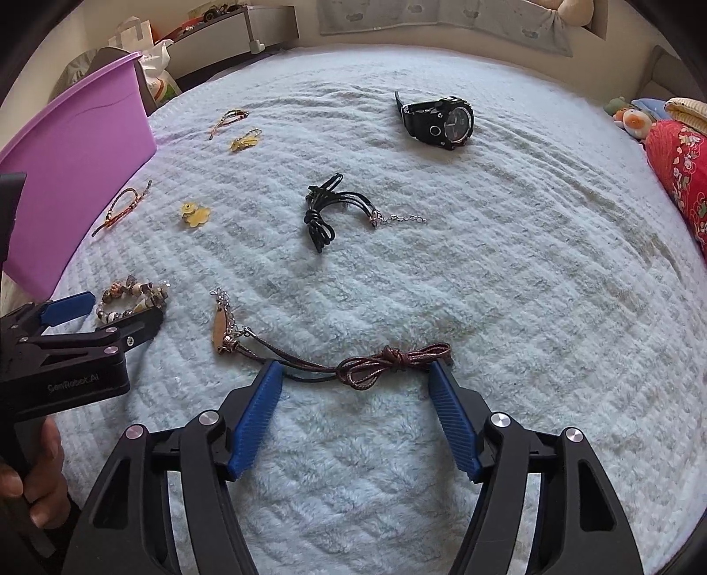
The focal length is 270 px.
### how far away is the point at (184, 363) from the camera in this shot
122 millimetres.

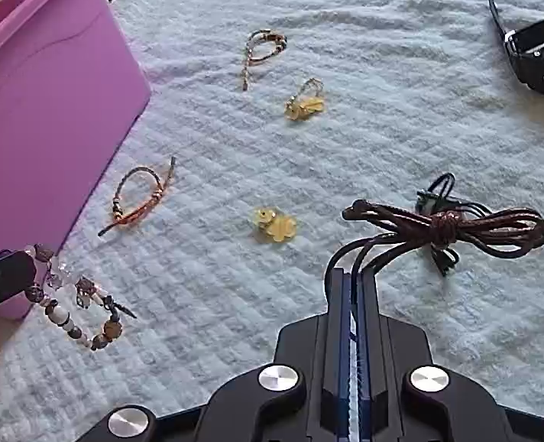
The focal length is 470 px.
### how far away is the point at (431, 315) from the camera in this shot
234 millimetres.

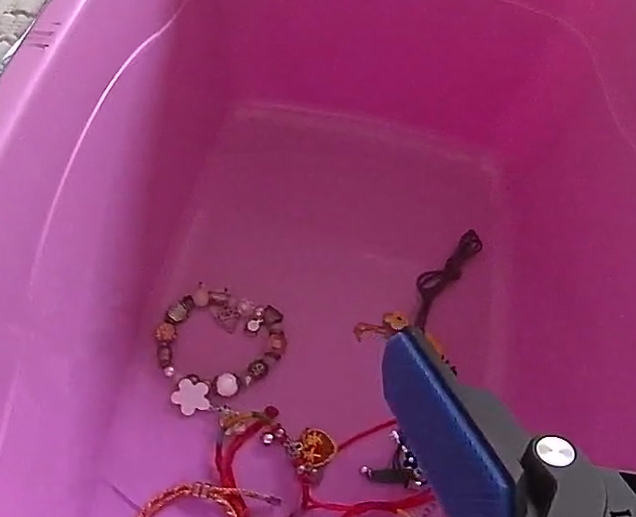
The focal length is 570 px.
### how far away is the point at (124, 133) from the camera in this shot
213 millimetres.

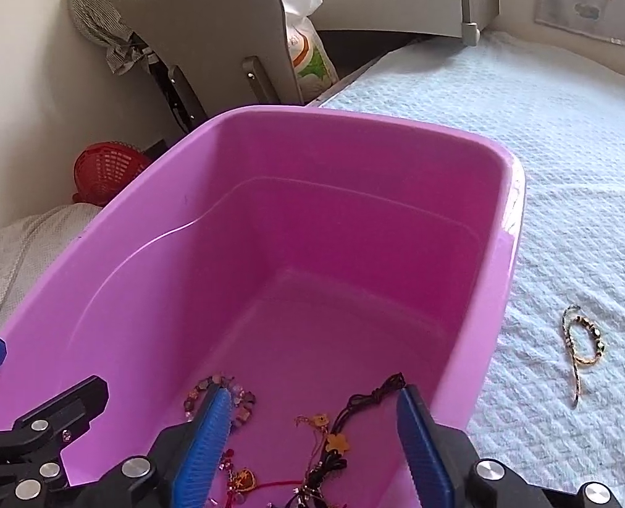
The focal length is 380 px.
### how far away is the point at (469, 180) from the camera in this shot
235 millimetres.

